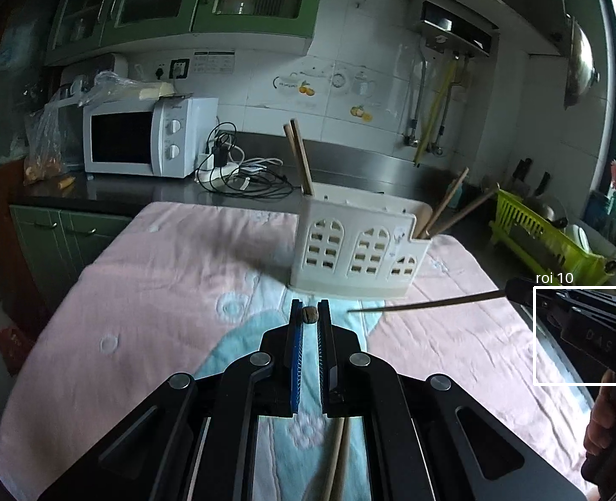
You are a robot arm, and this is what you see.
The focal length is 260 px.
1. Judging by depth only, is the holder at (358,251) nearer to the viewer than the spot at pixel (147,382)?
No
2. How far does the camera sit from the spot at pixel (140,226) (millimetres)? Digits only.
436
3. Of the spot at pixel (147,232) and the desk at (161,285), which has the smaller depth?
desk at (161,285)
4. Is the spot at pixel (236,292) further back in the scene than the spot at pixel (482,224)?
No
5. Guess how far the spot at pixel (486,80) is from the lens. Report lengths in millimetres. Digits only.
765
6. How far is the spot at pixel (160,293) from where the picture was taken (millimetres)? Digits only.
310
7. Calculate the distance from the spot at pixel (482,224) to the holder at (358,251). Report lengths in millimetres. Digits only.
854
